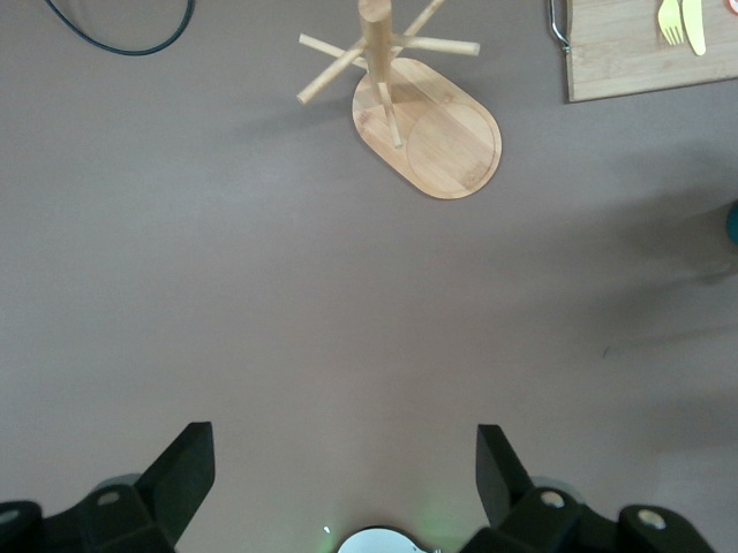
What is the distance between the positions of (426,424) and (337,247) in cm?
30.6

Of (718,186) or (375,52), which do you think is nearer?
(375,52)

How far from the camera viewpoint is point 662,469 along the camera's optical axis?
0.69 metres

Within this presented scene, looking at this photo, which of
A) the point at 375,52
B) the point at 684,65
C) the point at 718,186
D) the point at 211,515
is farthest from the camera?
the point at 211,515

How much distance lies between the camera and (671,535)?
9.1cm

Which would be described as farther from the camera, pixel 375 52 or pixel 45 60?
pixel 45 60

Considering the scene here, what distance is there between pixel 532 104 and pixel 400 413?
0.48 meters

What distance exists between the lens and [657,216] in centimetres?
62.1

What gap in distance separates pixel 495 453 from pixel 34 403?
83.9 cm

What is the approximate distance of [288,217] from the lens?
2.118 feet

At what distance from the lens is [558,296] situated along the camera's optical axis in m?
0.65

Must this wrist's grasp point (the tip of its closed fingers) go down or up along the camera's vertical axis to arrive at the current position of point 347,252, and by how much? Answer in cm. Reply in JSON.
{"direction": "up", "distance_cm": 10.3}

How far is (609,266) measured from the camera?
0.64 metres

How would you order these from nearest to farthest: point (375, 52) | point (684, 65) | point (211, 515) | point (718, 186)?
point (375, 52)
point (684, 65)
point (718, 186)
point (211, 515)

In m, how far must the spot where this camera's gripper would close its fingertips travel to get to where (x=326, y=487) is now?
0.62

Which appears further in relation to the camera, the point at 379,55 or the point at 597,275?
the point at 597,275

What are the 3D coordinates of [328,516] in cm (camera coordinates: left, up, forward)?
(7.3, -38.7, 72.9)

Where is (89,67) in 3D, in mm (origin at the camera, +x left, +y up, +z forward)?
(398, 300, 622)

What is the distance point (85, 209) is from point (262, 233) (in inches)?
10.49

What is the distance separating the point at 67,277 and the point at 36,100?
0.26 m

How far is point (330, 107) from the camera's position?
61.7cm

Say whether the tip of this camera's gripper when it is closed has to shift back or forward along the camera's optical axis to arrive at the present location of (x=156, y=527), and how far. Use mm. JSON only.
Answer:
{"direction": "back", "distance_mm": 76}

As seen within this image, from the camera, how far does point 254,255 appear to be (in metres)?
0.66

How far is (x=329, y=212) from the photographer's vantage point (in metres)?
0.64

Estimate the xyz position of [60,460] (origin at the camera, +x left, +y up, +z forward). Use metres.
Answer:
(0.515, -0.296, 0.731)

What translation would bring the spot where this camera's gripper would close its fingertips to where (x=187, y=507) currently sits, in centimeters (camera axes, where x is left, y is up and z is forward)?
(4.4, -0.5, -3.3)

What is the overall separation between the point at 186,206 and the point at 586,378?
25.40 inches
